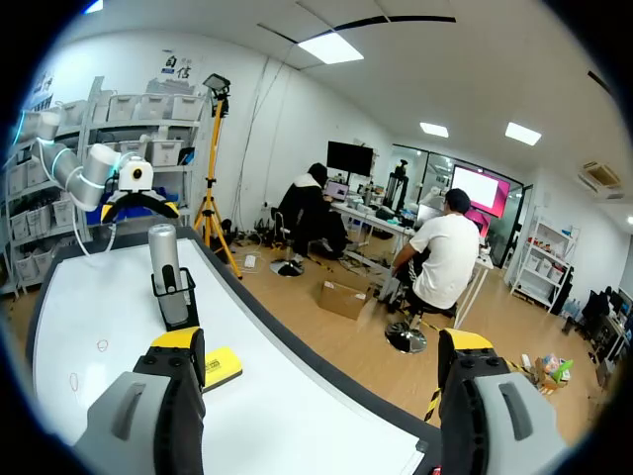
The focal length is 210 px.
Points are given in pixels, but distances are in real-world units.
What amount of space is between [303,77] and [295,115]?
72.3 cm

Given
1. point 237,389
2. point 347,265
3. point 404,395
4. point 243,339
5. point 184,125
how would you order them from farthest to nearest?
point 347,265 → point 184,125 → point 404,395 → point 243,339 → point 237,389

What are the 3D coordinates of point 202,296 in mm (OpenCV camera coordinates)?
(-275, 125, 414)

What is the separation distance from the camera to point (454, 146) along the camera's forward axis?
167.21 inches

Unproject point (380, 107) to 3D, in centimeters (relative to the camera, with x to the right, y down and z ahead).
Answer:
(121.5, -278.2, 354.8)

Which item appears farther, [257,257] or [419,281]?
[257,257]

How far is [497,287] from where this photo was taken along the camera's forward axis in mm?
2819

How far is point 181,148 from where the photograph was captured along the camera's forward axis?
4.681ft

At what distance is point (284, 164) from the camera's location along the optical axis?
3.035 meters

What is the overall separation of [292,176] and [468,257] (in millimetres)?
2827

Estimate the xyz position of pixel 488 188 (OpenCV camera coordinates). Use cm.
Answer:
(154.4, -49.6, 143.3)

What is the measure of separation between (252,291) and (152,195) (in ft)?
5.031

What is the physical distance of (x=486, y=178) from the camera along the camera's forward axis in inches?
56.35

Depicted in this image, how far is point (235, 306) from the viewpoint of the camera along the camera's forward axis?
0.418m

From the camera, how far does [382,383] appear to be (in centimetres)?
104.8

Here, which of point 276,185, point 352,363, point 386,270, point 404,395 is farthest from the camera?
point 276,185

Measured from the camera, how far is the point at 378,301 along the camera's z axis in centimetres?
195.0

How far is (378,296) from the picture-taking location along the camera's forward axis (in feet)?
6.601

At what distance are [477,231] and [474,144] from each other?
4.120 meters

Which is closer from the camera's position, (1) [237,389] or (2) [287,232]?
(1) [237,389]

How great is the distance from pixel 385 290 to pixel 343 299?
52.9 cm

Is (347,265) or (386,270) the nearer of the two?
(386,270)

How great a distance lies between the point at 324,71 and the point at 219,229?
2891mm
